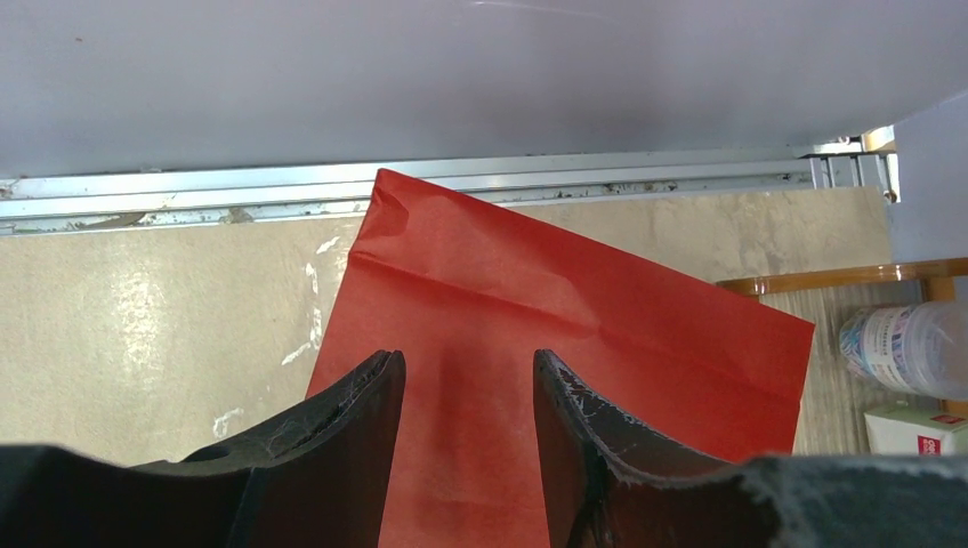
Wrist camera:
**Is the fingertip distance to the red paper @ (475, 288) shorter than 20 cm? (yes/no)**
Yes.

